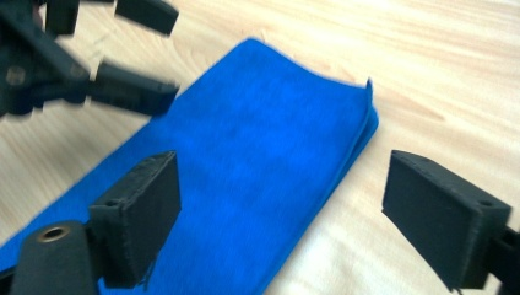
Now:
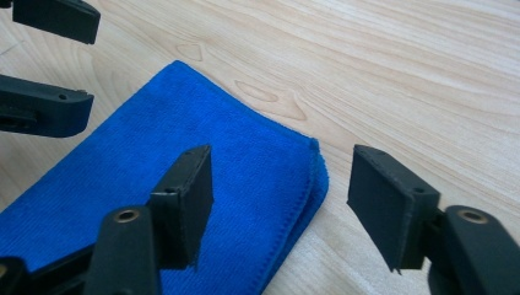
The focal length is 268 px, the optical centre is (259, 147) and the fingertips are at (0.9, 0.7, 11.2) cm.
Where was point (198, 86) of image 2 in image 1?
[265, 58]
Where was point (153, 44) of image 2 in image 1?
[223, 31]
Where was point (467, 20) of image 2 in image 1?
[484, 8]
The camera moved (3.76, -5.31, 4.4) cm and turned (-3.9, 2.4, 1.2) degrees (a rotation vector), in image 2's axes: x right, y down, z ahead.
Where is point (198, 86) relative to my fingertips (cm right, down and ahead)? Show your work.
In image 1: (265, 58)
Lens distortion: small
With the camera's turn undone = (265, 58) rotated by (3.9, -2.4, -1.2) degrees = (252, 37)
Disparity in x = 252 - 198 = 54 px
Pixels from centre = 252 - 259 = -7 px
Depth = (focal length * move right - pixels from centre * move ahead) / disparity = (268 * 3.76 - (-7) * 4.4) / 54 = (1007.68 - (-30.8)) / 54 = 1038.48 / 54 = 19.2 cm
Right of the camera = (x - centre x) * depth / focal length = (198 - 259) * 19.2 / 268 = -4.4 cm
Down from the camera = (y - centre y) * depth / focal length = (86 - 147) * 19.2 / 268 = -4.4 cm
Offset = (right, down, depth) - fingertips = (-4.4, -4.4, 19.2) - (0.9, 0.7, 11.2) = (-5.3, -5.1, 8.0) cm
Between the fingers? no
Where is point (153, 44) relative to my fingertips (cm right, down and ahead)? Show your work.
In image 1: (223, 31)
Lens distortion: small
With the camera's turn undone = (223, 31) rotated by (3.9, -2.4, -1.2) degrees = (207, 9)
Disparity in x = 207 - 153 = 54 px
Pixels from centre = 207 - 259 = -52 px
Depth = (focal length * move right - pixels from centre * move ahead) / disparity = (268 * 3.76 - (-52) * 4.4) / 54 = (1007.68 - (-228.8)) / 54 = 1236.48 / 54 = 22.9 cm
Right of the camera = (x - centre x) * depth / focal length = (153 - 259) * 22.9 / 268 = -9.1 cm
Down from the camera = (y - centre y) * depth / focal length = (44 - 147) * 22.9 / 268 = -8.8 cm
Offset = (right, down, depth) - fingertips = (-9.1, -8.8, 22.9) - (0.9, 0.7, 11.2) = (-10.0, -9.5, 11.7) cm
Between the fingers? no
